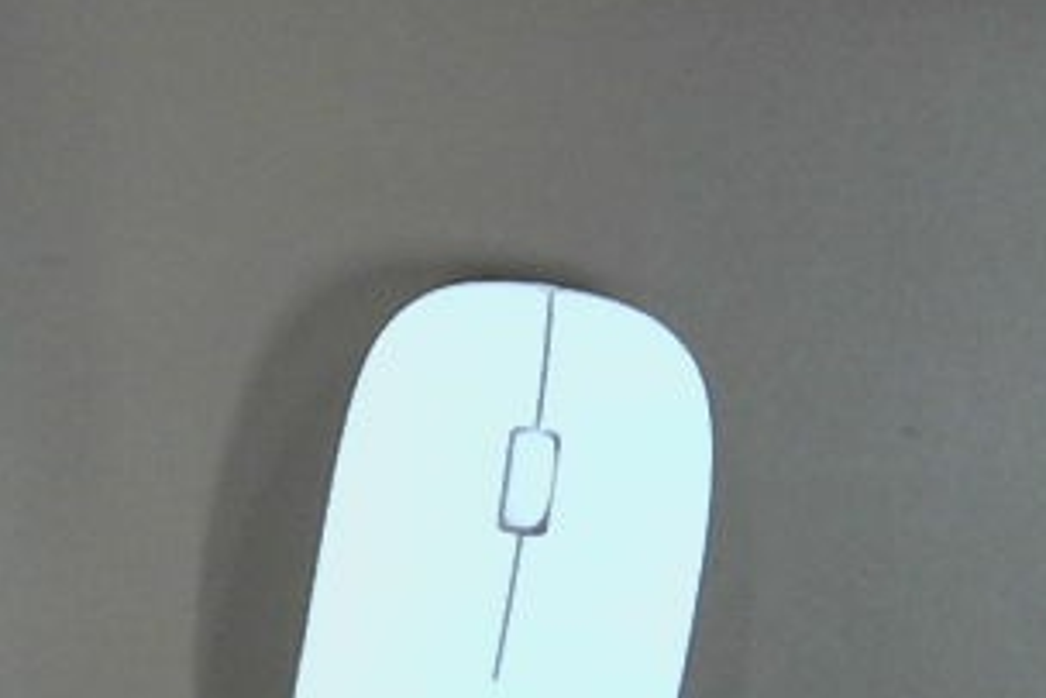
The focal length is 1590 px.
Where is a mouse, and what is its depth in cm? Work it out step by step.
Pixel: (510, 551)
Edge pixels: (310, 589), (687, 653)
Span in the image = √((687 − 310)² + (653 − 589)²) = 382 px
Actual span ≈ 5.8 cm
Distance from the camera = focal length × actual span ÷ span in the image = 1590 × 5.8 ÷ 382 = 24.1 cm
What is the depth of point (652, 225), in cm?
24.6
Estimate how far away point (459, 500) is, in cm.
23.5
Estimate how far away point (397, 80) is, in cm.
24.0
